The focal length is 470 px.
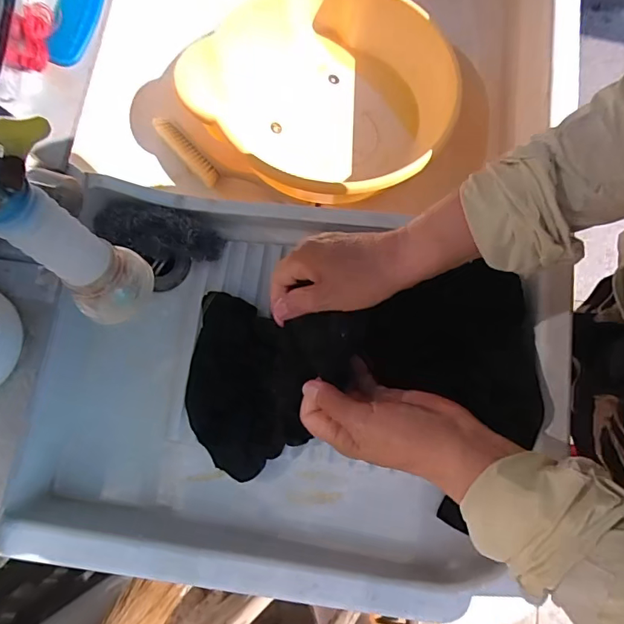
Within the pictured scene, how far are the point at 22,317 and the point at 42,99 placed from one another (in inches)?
8.86

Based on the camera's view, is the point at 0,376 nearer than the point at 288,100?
Yes

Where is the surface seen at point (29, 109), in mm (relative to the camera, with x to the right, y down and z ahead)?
(-273, -195, 458)

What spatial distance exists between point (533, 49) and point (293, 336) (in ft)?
2.305

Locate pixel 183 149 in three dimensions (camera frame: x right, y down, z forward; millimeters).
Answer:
(-173, -218, 636)

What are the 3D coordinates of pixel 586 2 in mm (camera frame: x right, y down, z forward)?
(888, -1002, 1537)

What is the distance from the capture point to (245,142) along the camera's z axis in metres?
0.647

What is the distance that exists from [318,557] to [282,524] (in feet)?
0.141

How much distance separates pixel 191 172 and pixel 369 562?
0.524 m

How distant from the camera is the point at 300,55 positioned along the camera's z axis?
67.4 centimetres

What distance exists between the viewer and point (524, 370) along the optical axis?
0.413m

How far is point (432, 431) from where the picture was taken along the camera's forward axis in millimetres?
316

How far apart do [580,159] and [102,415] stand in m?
0.486

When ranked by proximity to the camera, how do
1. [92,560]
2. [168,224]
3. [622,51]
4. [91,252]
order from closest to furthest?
1. [91,252]
2. [92,560]
3. [168,224]
4. [622,51]

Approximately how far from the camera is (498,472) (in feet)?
0.938

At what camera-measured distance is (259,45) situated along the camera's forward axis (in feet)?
2.115

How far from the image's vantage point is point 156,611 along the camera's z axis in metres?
0.509

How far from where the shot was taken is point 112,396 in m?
0.510

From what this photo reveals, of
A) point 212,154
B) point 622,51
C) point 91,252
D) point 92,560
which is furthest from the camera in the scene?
point 622,51

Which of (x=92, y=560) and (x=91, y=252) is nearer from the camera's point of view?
(x=91, y=252)

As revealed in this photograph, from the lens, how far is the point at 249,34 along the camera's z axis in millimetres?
635

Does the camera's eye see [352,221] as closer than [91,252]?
No

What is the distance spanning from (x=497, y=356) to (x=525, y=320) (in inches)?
1.70
